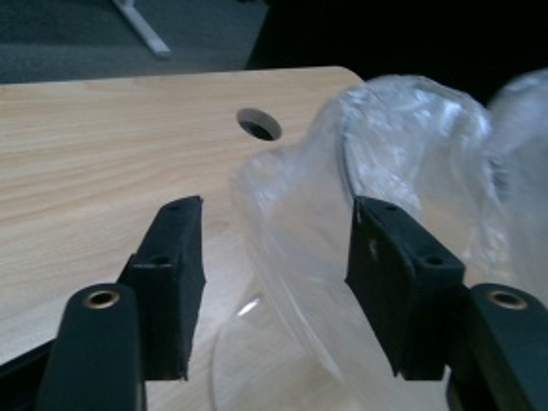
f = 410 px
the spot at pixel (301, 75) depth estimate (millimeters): 534
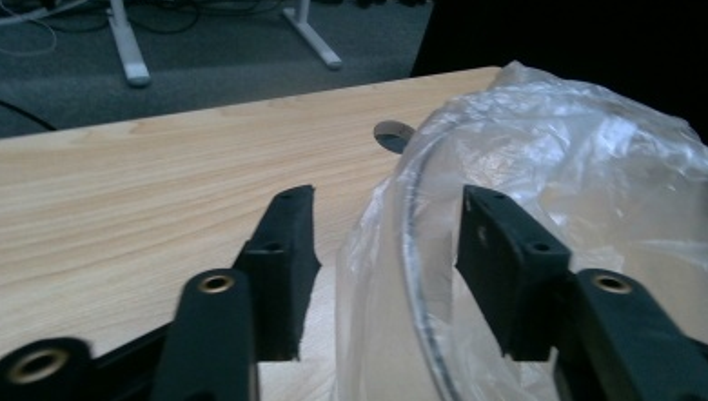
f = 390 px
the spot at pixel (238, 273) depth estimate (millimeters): 71
